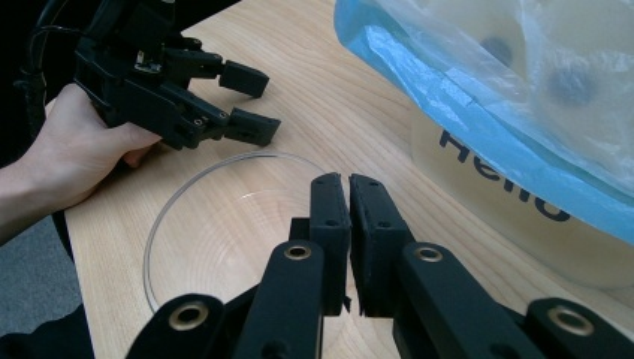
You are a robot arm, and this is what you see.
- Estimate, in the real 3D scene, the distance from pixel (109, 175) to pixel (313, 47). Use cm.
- 23.1 cm
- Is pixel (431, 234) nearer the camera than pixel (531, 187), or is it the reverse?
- Pixel (531, 187)
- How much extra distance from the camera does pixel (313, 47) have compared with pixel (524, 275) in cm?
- 17.2 cm
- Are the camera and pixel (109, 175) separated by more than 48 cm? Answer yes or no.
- No
